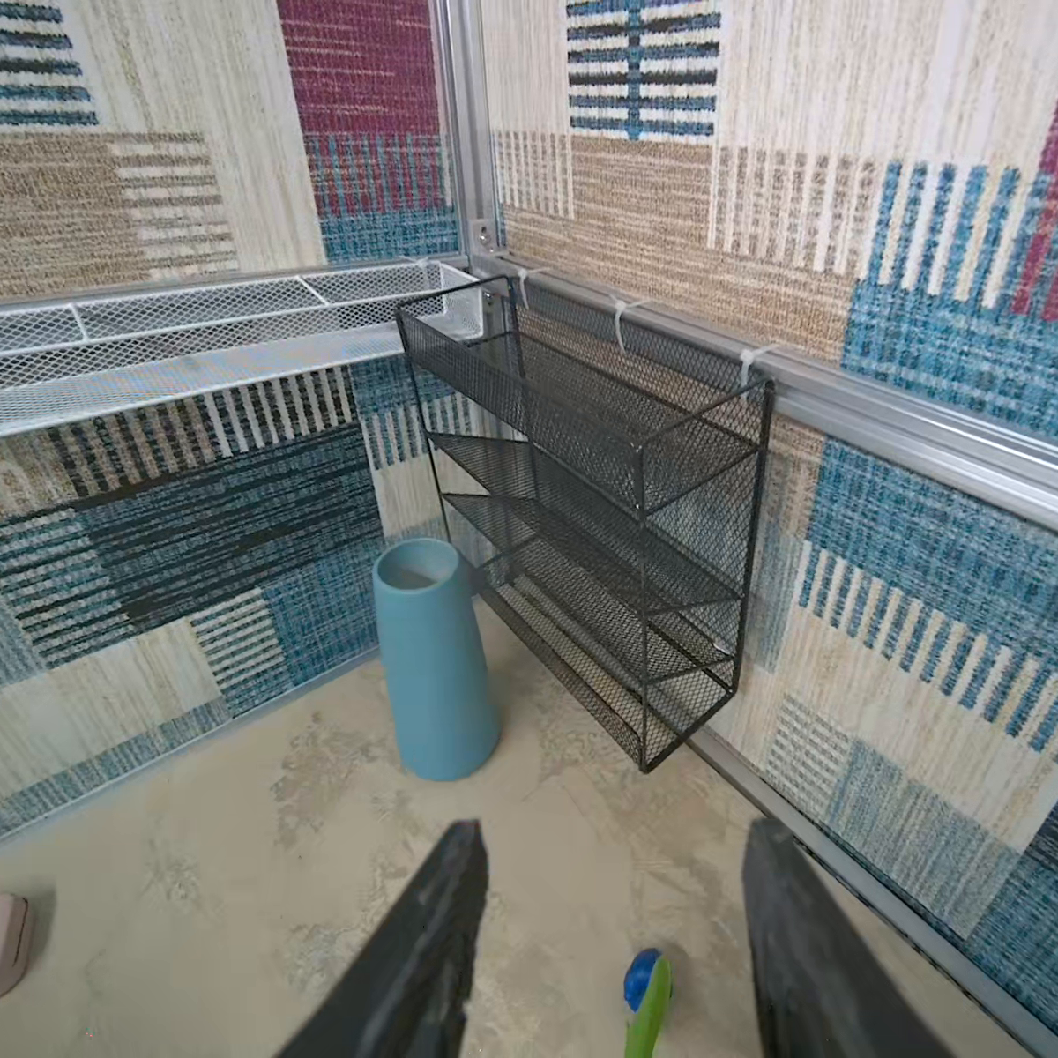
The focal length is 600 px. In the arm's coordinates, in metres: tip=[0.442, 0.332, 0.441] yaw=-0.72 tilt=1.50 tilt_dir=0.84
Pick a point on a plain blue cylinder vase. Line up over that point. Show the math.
Plain blue cylinder vase: pixel (427, 622)
Where the gripper would land: below the picture
Gap right in the picture ~ -0.138 m
Gap up in the picture ~ 0.321 m
Picture right, in the arm's axes = (cos(yaw), sin(yaw)) = (cos(-0.72), sin(-0.72)) = (0.752, -0.659)
Picture up, in the arm's axes = (-sin(yaw), cos(yaw)) = (0.659, 0.752)
Move = gap right * picture right + gap up * picture up = -0.138 * (0.752, -0.659) + 0.321 * (0.659, 0.752) = (0.108, 0.332) m
New position = tip + move = (0.442, 0.332) + (0.108, 0.332) = (0.550, 0.664) m
Length of the move = sqrt(0.108**2 + 0.332**2) = 0.349 m
Lined up before moving (within 0.02 m)? 0.349 >= 0.02, so no
